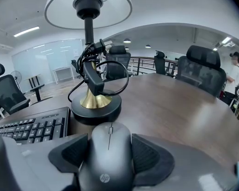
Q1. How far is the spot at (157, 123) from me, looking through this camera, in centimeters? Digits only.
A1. 15.4

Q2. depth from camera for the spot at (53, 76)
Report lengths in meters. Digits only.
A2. 3.133

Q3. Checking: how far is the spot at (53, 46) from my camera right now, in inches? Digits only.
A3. 98.8

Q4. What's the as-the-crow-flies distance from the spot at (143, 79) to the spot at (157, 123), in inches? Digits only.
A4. 13.9

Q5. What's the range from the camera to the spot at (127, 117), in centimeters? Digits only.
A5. 17.1

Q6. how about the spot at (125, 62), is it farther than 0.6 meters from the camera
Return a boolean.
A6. True

